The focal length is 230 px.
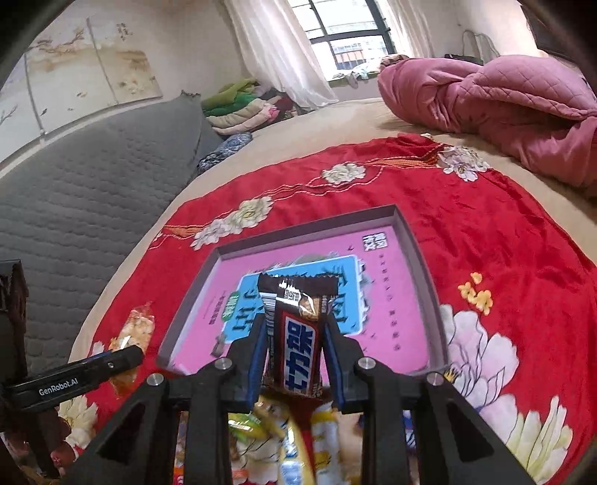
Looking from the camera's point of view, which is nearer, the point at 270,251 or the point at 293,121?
the point at 270,251

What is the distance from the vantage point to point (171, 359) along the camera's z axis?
0.782 ft

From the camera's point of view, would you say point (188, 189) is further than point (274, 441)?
Yes

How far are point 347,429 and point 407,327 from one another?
10.3cm

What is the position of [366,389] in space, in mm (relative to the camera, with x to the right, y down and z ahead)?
(23, 43, 65)

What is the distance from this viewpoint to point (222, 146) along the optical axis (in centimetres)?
120.5

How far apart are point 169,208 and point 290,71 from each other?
2.183 metres

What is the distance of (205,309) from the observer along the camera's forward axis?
1.004 feet

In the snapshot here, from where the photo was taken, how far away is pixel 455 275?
203 mm

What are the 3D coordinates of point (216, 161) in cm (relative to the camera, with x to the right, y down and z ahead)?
(-43.5, -54.3, 111.5)

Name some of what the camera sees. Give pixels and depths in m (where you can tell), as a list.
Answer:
- tray [428, 283]: 0.180 m
- loose snacks [283, 444]: 0.129 m
- window [343, 33]
- chocolate bar [296, 335]: 0.107 m

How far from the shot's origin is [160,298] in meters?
0.360

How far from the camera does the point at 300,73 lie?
188.0 cm

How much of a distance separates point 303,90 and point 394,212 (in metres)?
2.481

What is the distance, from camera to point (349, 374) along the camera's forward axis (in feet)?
0.236

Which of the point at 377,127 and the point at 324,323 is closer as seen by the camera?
the point at 324,323

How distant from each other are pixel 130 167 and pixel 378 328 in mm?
1053

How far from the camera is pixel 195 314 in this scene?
30.0 centimetres
